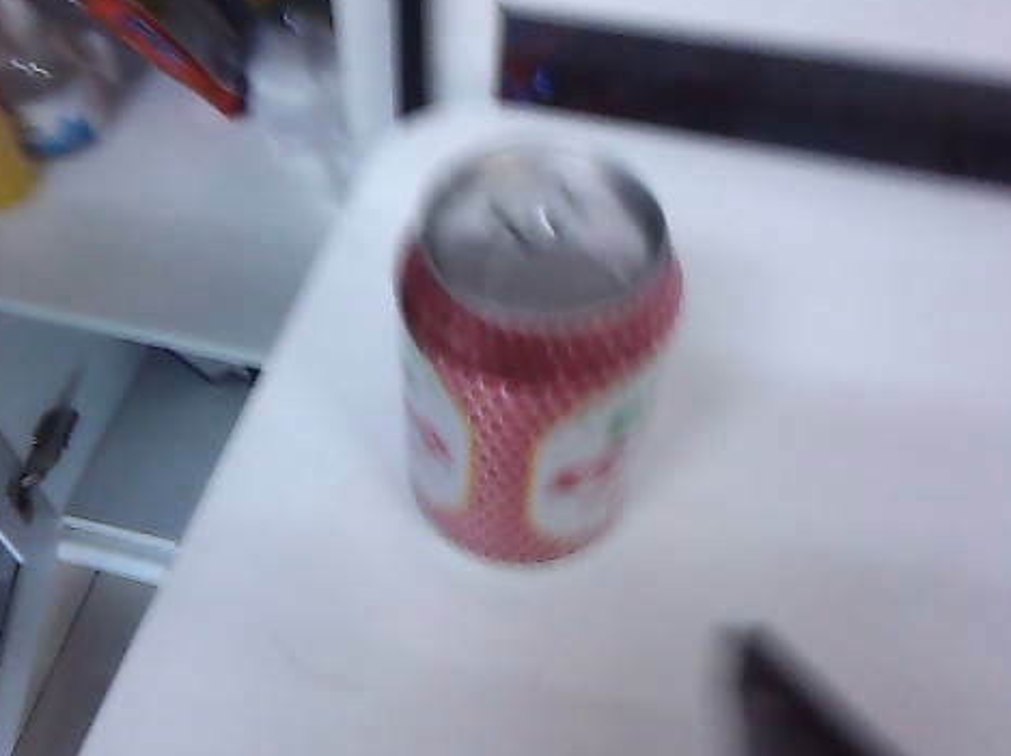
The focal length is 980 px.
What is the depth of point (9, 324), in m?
0.966
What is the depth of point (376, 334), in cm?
33.5
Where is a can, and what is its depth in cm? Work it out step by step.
Pixel: (537, 358)
Edge pixels: (400, 313), (647, 391)
Apparent span = √((647 - 400)² + (391 - 313)²) = 259 px
Actual span ≈ 5.7 cm
Distance = focal length · actual span / apparent span = 980 · 5.7 / 259 = 21.6 cm
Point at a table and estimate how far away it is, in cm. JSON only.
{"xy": [891, 477], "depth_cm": 29.8}
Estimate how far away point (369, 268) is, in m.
0.354
